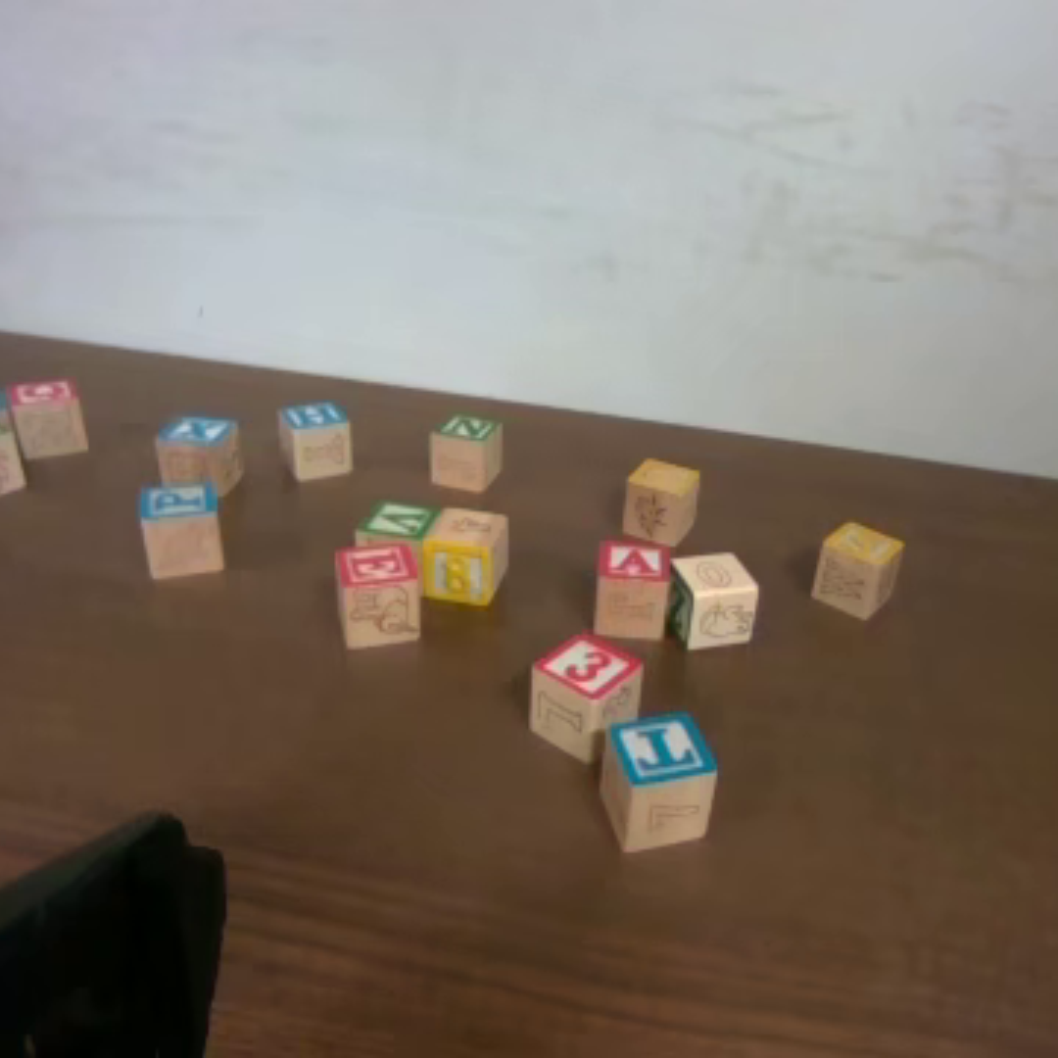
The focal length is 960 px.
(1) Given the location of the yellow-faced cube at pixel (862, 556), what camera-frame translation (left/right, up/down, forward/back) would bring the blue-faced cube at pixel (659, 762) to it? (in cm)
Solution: Right by 9.3 centimeters; up by 6.3 centimeters; forward by 13.4 centimeters
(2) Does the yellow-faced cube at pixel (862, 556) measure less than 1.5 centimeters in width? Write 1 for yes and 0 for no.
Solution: 0
